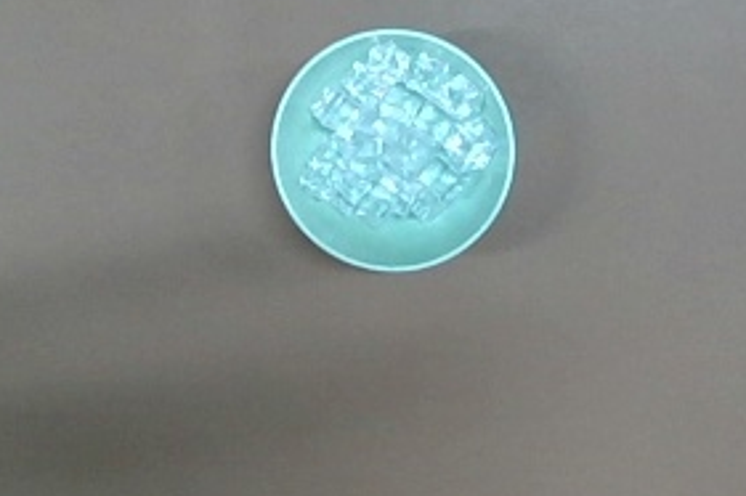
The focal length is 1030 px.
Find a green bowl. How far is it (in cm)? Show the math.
Location: (394, 245)
Endpoints: (272, 151), (513, 151)
Apparent size = 513 - 272 = 241 px
Actual size: about 13.6 cm
Depth = focal length * actual size / apparent size = 1030 * 13.6 / 241 = 58.1 cm
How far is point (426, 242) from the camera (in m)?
0.59
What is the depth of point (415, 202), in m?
0.60
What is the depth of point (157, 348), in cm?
63.9
